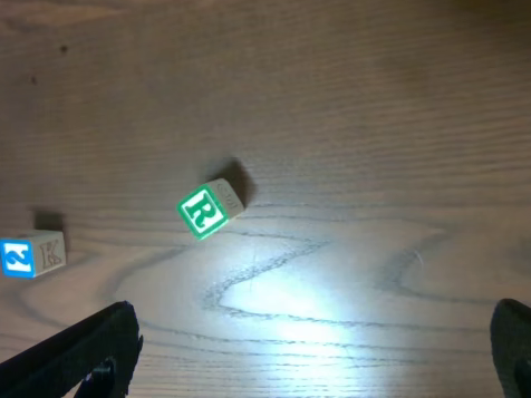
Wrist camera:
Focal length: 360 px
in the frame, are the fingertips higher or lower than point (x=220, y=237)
lower
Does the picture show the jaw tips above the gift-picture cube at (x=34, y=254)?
no
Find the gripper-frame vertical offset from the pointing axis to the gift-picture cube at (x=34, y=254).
84 millimeters down
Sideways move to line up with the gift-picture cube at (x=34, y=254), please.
212 millimeters left
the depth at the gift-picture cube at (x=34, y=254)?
275 millimeters
